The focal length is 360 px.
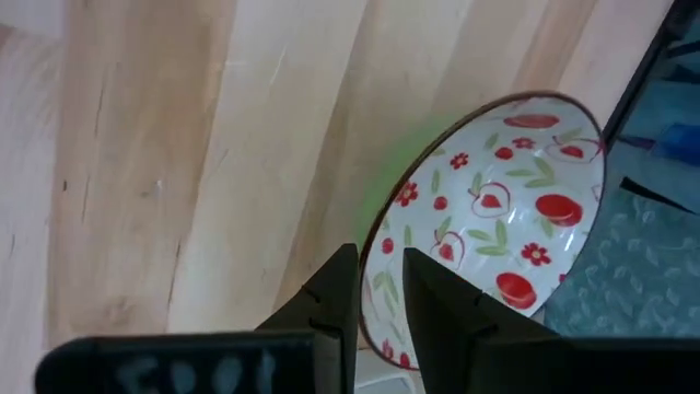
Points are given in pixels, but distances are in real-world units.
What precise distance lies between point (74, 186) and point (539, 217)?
188mm

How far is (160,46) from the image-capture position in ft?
0.358

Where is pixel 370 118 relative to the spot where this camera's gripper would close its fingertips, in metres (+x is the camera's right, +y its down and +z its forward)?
(-0.003, -0.054, 0.041)

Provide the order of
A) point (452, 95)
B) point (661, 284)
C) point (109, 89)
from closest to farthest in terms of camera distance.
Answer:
point (109, 89), point (452, 95), point (661, 284)

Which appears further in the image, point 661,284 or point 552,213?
point 661,284

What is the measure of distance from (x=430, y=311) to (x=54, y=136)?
0.122 m

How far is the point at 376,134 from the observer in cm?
15.5

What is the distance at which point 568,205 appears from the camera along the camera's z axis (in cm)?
15.9

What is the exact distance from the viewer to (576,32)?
0.578 ft

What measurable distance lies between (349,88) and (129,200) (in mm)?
92

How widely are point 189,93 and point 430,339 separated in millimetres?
106

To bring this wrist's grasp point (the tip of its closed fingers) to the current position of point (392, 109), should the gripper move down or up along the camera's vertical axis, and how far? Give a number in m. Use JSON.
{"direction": "up", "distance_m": 0.058}

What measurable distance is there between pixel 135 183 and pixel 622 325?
5.765 ft

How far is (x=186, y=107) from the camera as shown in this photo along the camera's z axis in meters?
0.120

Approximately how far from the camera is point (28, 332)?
0.133 meters

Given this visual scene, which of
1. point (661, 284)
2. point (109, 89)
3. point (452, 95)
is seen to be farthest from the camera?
point (661, 284)

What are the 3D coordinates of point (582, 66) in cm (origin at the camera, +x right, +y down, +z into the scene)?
(12.3, -7.2, 18.9)

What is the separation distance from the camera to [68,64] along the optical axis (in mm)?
102

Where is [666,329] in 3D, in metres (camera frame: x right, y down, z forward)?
(1.139, 0.469, 1.273)

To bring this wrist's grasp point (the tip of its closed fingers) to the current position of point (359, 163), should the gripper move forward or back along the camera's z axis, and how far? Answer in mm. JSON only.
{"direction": "forward", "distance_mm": 49}

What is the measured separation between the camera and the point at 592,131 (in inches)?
5.15

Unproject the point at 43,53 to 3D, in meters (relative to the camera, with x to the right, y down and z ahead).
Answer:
(-0.087, -0.042, 0.099)

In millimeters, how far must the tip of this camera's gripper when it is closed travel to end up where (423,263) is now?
20

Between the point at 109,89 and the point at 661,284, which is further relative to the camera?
the point at 661,284

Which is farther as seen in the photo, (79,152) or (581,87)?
(581,87)

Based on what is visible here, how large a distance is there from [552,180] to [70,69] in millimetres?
182

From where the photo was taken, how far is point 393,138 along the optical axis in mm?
160
